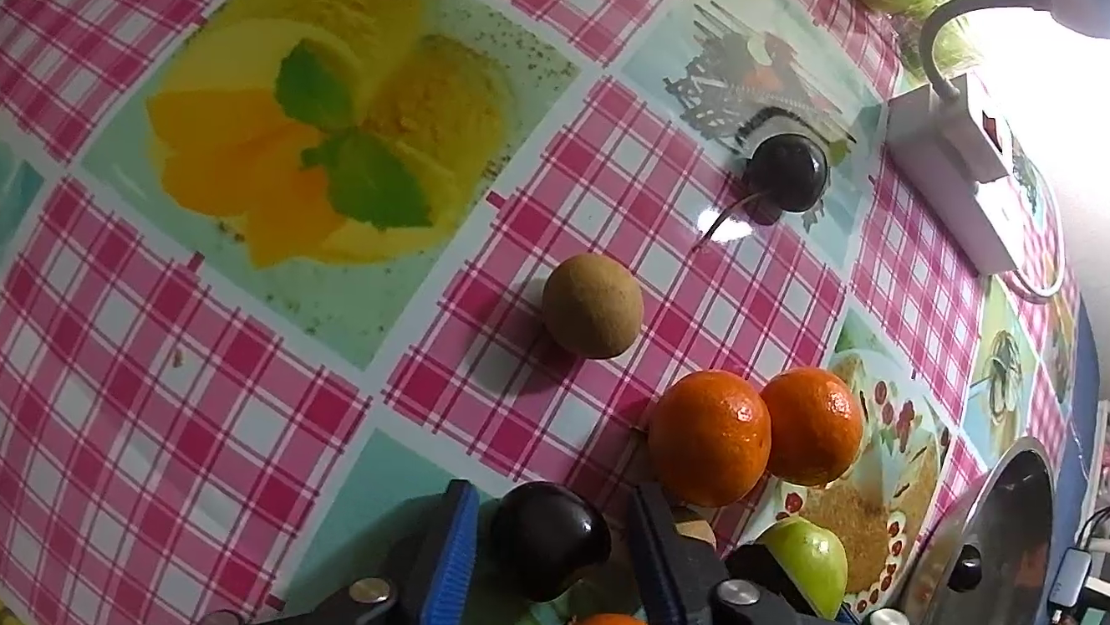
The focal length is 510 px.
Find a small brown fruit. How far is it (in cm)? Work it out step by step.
Pixel: (592, 308)
Edge pixels: (592, 253), (592, 358)
Span in the image = 358 - 253 = 105 px
Actual span: about 2.5 cm
Distance from the camera = focal length * actual span / span in the image = 510 * 2.5 / 105 = 12.1 cm
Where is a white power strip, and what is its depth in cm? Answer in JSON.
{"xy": [954, 149], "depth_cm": 16.8}
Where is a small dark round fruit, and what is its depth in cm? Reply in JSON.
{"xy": [550, 538], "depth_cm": 11.0}
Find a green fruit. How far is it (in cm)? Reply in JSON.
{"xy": [811, 553], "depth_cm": 12.5}
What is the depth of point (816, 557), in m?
0.125
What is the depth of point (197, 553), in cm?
10.1
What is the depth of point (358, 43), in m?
0.121
